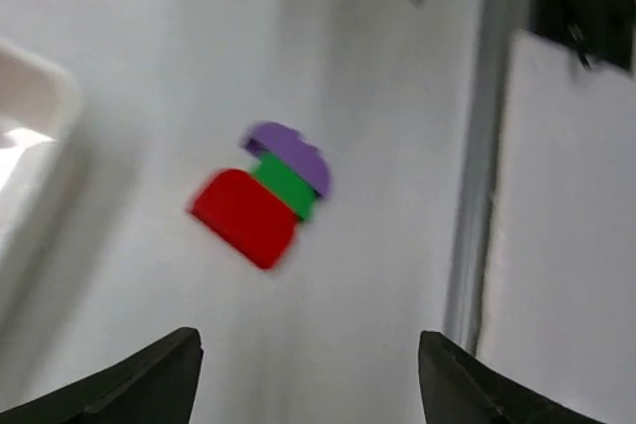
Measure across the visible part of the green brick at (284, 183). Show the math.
True span ≈ 4.3 cm
Edge pixels: (260, 162), (312, 208)
Span in pixels = sqrt((312 - 260)^2 + (208 - 162)^2) = 69 px
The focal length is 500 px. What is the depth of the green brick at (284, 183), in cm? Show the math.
Distance = focal length * true span / span in pixels = 500 * 4.3 / 69 = 31.2 cm
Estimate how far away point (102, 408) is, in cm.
8.9
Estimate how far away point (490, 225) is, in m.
0.386
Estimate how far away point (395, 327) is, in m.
0.362
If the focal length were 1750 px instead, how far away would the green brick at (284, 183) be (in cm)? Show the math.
Distance = focal length * true span / span in pixels = 1750 * 4.3 / 69 = 109.1 cm
